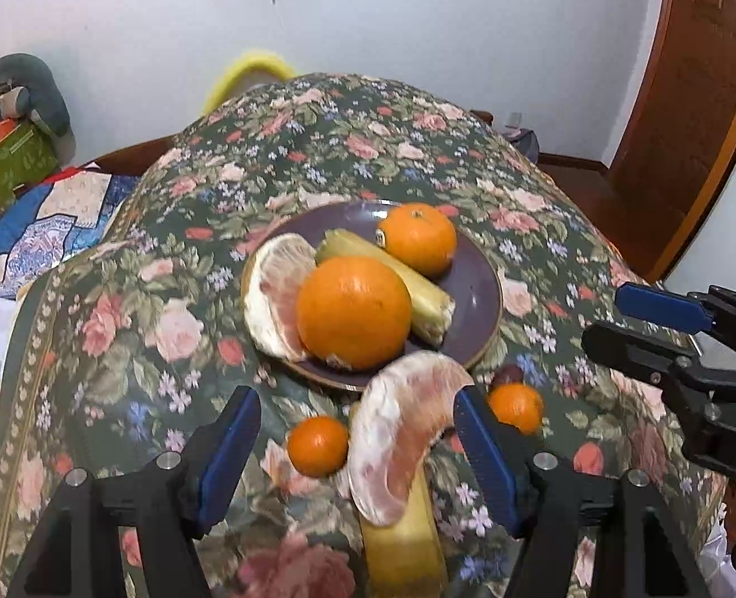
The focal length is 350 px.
(1) From this vantage point, how far off is the floral tablecloth at pixel (144, 300), in cm?
Solution: Roughly 21.9 centimetres.
(2) closer to camera: pixel (248, 566) or the smaller orange at pixel (418, 238)?
Solution: Pixel (248, 566) is nearer the lens.
(3) Work out how far the peeled pomelo wedge at pixel (403, 435) is from the camera's viewpoint. Use cm.
Solution: 14.6 centimetres, roughly.
(4) Can you tell me which is farther away, the large orange at pixel (354, 311) or the dark purple plate at pixel (476, 300)?
Solution: The dark purple plate is more distant.
(5) Which one is more in the foreground, the small mandarin at pixel (318, 444) or the pale yellow peeled fruit stub at pixel (426, 303)?
Solution: The small mandarin sits closer.
